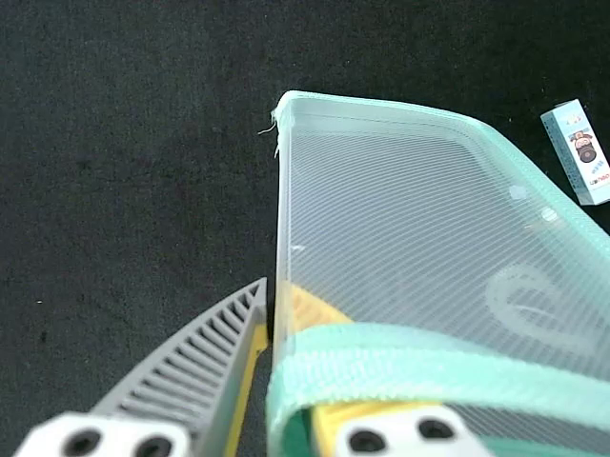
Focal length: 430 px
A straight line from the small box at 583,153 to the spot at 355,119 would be 0.131 metres long.
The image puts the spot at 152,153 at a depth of 0.290 metres.
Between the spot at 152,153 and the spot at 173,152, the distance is 0.014 metres.
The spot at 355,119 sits 0.266 metres from the camera.
